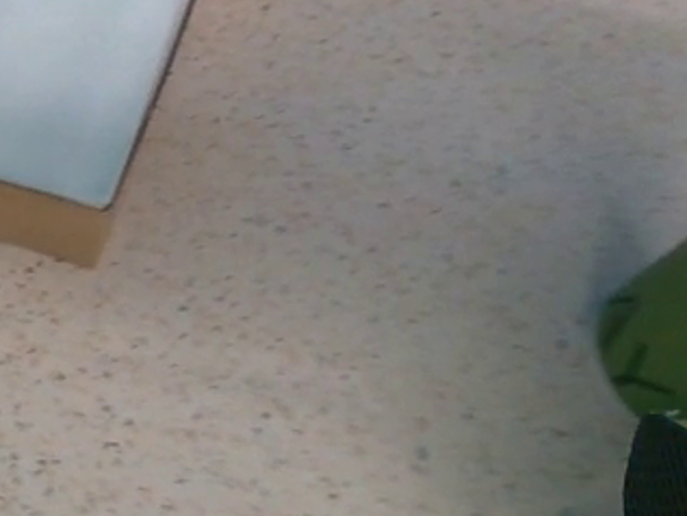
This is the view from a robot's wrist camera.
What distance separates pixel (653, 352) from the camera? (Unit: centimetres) The camera is 34.6 cm from pixel (653, 352).
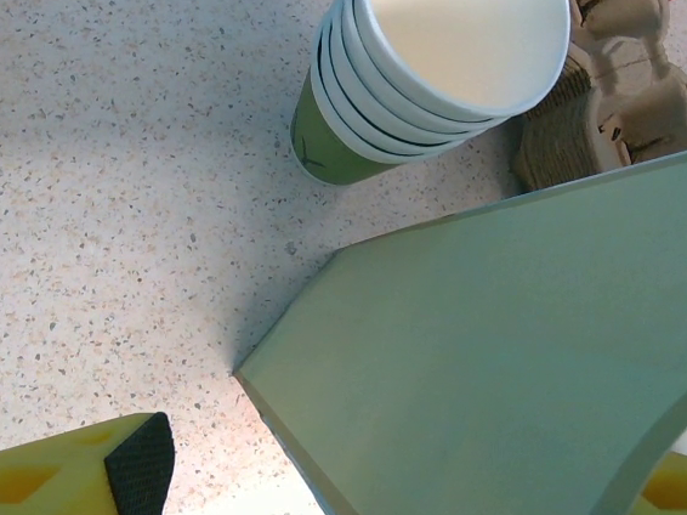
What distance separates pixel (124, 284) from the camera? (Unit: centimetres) The camera is 28.3 cm from pixel (124, 284).
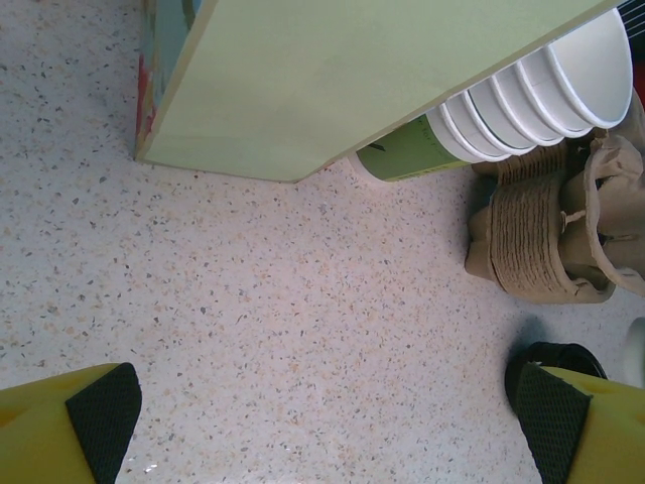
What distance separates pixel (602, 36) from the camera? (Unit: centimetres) The camera is 21.6 cm from pixel (602, 36).
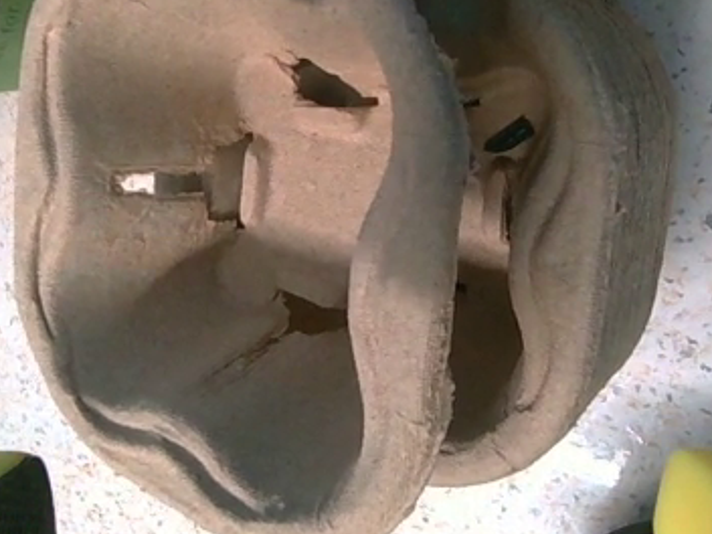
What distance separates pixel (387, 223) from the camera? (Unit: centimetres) The camera is 11.0 cm from pixel (387, 223).
